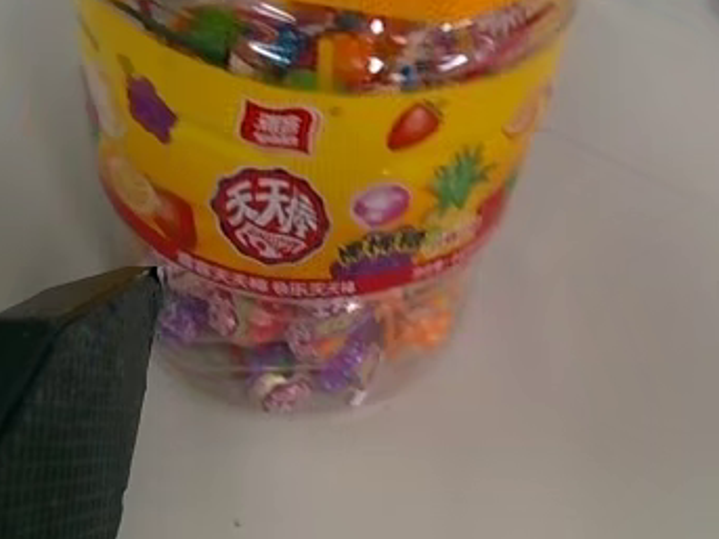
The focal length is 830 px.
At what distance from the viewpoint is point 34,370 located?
70 mm

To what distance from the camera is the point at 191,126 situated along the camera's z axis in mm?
194

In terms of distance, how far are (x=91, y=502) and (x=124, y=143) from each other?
149 millimetres

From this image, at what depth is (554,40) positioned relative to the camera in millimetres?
202

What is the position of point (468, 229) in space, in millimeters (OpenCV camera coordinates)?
(31, -12, 235)

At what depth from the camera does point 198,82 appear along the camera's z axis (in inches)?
7.21

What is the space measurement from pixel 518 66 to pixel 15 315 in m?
0.145

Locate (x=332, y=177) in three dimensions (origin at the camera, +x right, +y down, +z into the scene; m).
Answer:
(-0.006, -0.022, 0.197)

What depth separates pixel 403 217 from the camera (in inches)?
8.38

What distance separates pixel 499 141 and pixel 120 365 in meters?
0.145

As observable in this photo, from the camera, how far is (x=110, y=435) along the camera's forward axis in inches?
3.39

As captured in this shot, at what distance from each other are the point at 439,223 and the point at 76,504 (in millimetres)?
156

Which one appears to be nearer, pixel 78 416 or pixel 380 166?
pixel 78 416

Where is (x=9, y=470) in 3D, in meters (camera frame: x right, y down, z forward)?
(-0.026, 0.015, 0.065)

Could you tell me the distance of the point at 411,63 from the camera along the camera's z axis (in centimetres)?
17.7

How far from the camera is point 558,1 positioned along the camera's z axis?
193 millimetres

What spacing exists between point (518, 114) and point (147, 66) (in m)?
0.091

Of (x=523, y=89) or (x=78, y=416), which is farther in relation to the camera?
(x=523, y=89)

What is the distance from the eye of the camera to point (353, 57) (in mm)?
173

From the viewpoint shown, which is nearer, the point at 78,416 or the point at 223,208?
the point at 78,416

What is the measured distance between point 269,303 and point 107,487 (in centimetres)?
15.7
